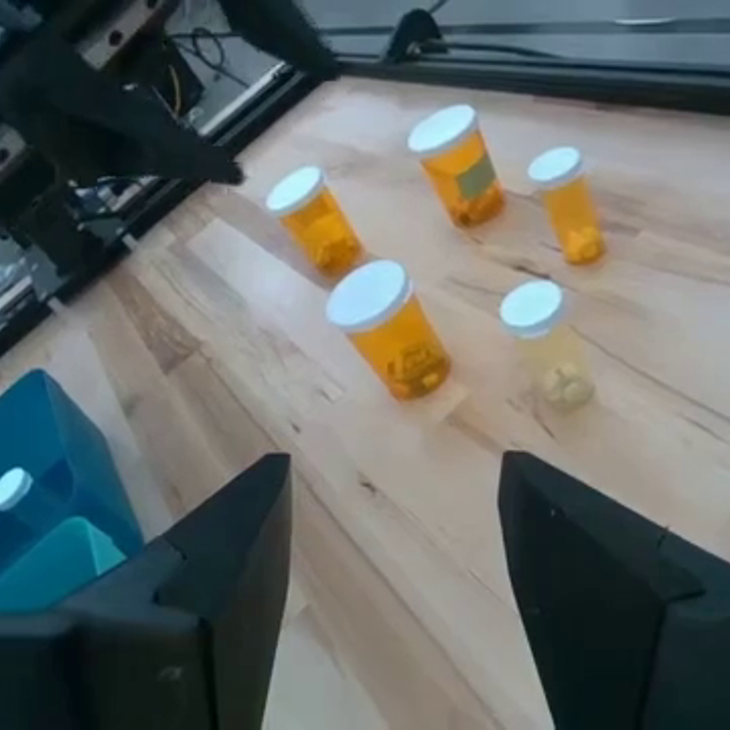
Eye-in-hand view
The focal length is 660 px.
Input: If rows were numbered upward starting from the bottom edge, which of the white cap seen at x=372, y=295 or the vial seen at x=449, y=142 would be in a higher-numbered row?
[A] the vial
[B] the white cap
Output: [A]
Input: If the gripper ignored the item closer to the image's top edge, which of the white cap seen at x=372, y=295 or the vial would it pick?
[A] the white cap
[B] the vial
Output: [A]
